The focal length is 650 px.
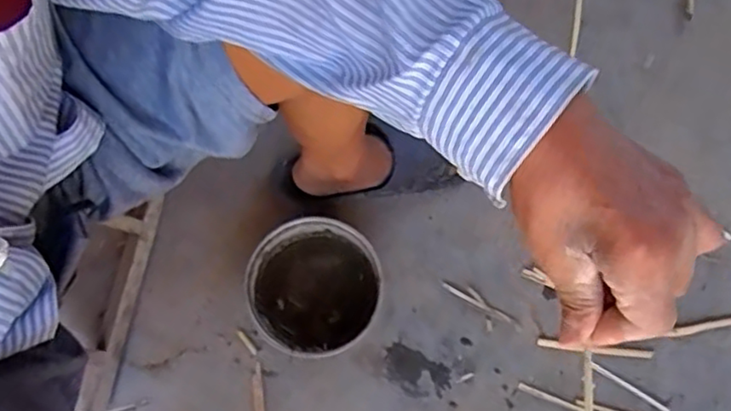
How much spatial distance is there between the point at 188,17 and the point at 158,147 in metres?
0.155

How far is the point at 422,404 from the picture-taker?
80.0 cm

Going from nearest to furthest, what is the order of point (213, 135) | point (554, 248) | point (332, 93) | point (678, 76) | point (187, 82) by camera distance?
point (554, 248), point (332, 93), point (187, 82), point (213, 135), point (678, 76)

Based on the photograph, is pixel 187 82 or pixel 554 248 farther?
pixel 187 82

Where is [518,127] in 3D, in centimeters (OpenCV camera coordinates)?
(7.1, -3.6, 30.1)

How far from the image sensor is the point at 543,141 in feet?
0.999

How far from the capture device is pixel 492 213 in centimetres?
85.3

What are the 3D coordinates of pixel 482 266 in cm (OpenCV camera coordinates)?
(15.1, 7.8, 83.5)

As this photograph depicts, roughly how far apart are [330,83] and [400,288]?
0.506 m

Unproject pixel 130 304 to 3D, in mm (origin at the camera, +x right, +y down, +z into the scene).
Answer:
(-298, 126, 823)

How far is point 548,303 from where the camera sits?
0.819m

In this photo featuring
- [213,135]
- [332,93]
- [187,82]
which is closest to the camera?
[332,93]

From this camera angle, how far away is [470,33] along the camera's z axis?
12.03 inches

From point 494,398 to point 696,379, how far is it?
24.8cm

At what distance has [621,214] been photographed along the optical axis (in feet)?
0.936

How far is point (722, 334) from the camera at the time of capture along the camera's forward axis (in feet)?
2.648

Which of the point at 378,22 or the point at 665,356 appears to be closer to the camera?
the point at 378,22

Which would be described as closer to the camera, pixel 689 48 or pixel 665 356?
pixel 665 356

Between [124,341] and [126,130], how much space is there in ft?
1.372

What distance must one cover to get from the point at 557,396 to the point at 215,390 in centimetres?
42.0

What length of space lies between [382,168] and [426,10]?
0.499m

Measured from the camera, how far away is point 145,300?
2.747 ft

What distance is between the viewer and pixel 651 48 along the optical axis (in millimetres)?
908
